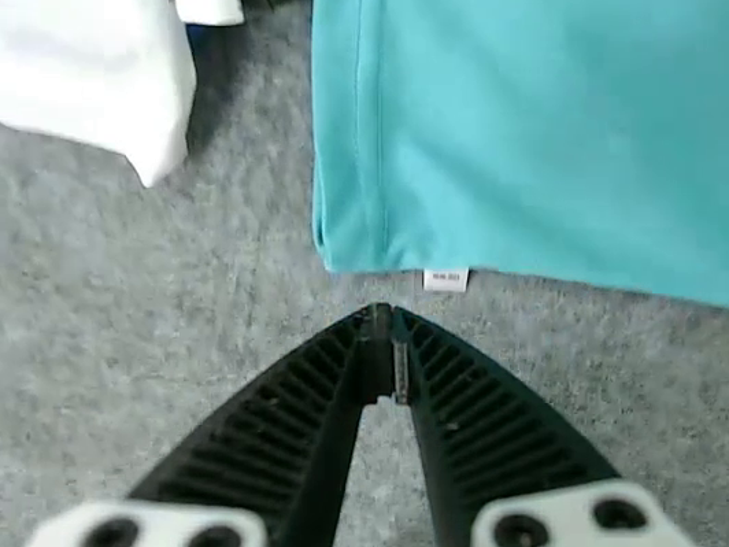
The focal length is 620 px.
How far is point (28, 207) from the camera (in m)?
0.200
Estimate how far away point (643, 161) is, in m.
0.191
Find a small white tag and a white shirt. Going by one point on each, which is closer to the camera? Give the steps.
Small white tag: at (443, 280), depth ~ 20.5 cm
White shirt: at (77, 37), depth ~ 15.8 cm
Comparison: 15.8 < 20.5
Closer: white shirt
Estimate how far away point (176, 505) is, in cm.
7.7
